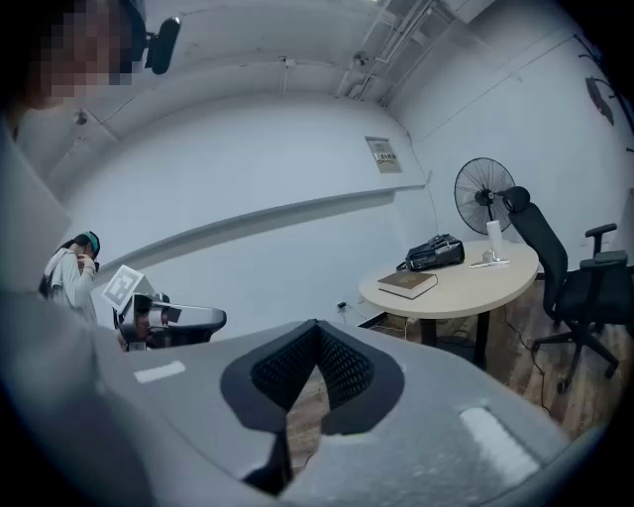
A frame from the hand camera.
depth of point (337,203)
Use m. 1.530 meters.
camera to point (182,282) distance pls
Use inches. 42.7 inches.
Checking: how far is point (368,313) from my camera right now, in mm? 1538 millimeters.
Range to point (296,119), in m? 1.363 meters.
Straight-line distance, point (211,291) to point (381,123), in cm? 292.0 centimeters.
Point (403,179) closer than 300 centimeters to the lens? Yep.
